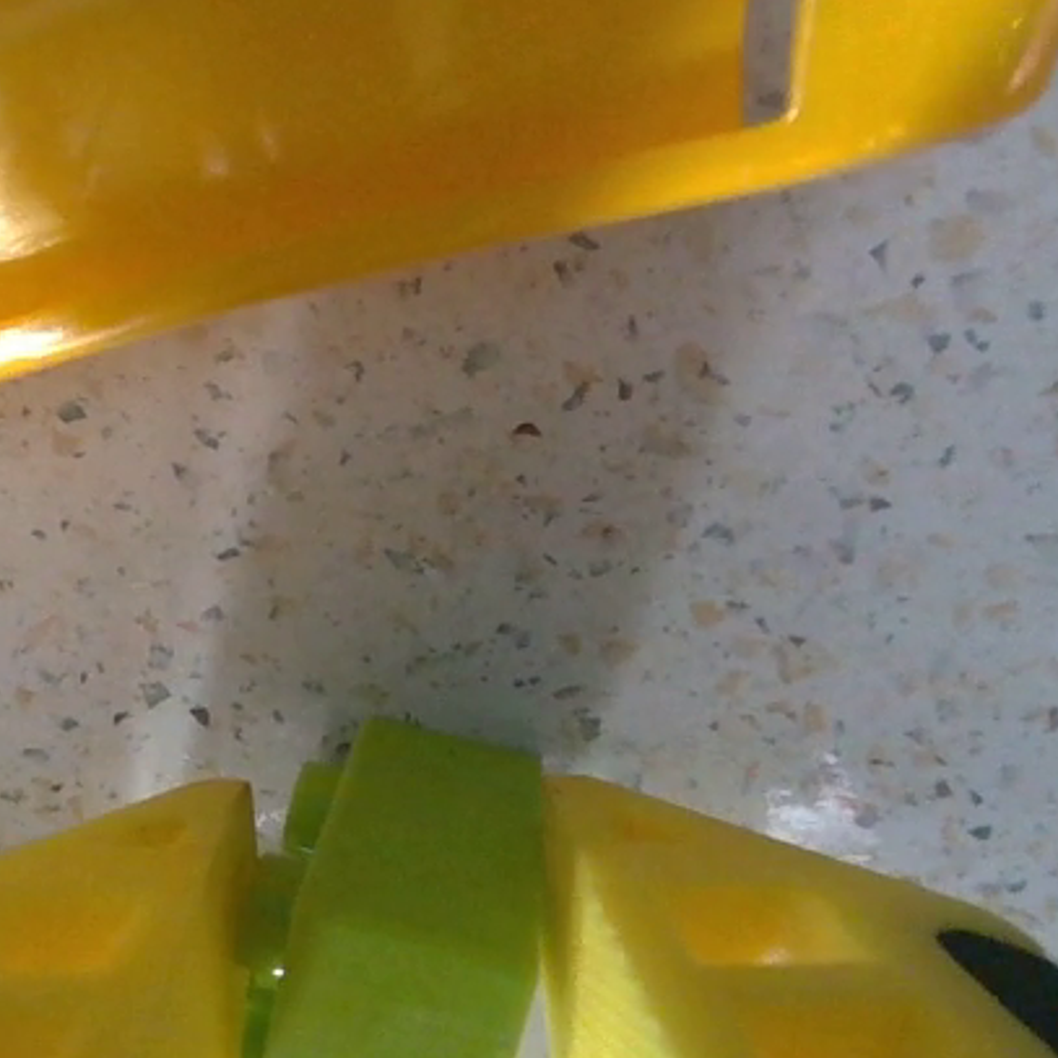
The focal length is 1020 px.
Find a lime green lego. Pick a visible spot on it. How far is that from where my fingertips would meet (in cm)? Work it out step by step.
Where the fingertips would meet: at (393, 833), depth ≈ 9.3 cm
Lime green lego: at (414, 885), depth ≈ 8.5 cm
Forward = object depth - fingertip depth = 8.5 - 9.3 = -0.8 cm
Right of the fingertips ≈ 0.2 cm
Down from the fingertips ≈ 0.1 cm
Distance = sqrt(forward^2 + right^2 + down^2) = sqrt((-0.8)^2 + 0.2^2 + 0.1^2) = 0.8 cm
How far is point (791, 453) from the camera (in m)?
0.094
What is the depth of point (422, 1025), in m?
0.083
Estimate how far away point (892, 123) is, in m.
0.057
